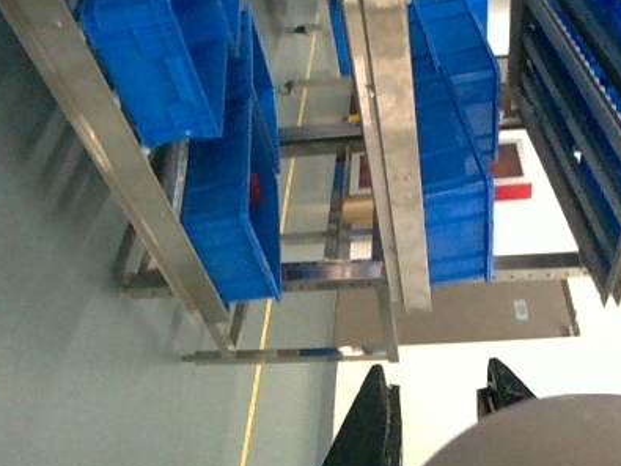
- pixel (x=590, y=221) camera distance: 1.66m.
- spatial distance pixel (x=367, y=416) to pixel (x=205, y=304): 1.63m.
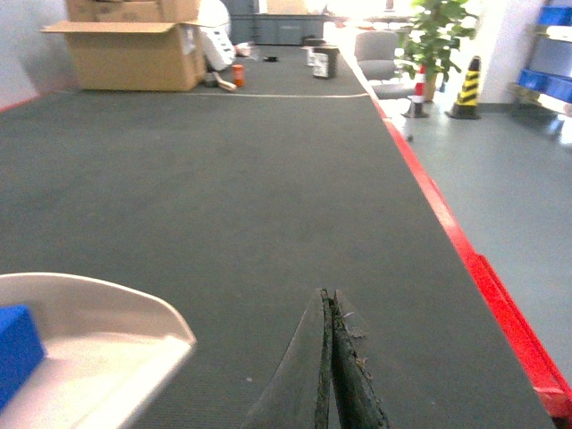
- pixel (x=377, y=217) camera distance: 0.64m.
- spatial distance pixel (x=240, y=93) to pixel (x=111, y=402): 1.40m.
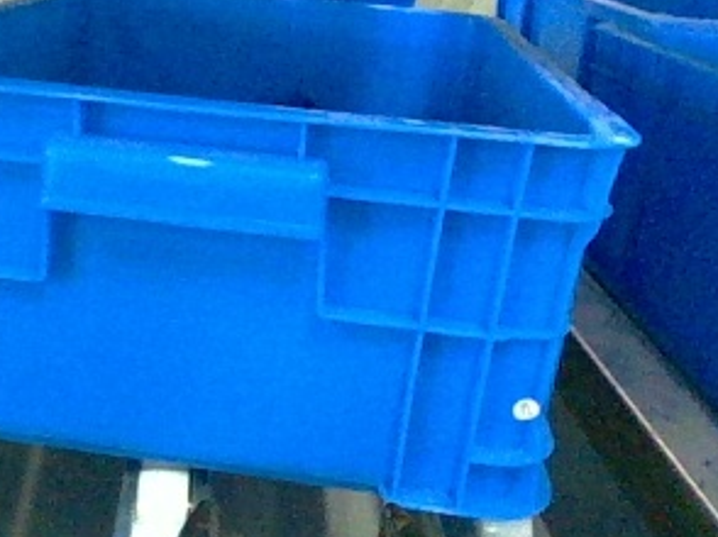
- pixel (x=440, y=237) camera distance: 0.37m.
- spatial distance pixel (x=25, y=52) to pixel (x=450, y=433): 0.38m.
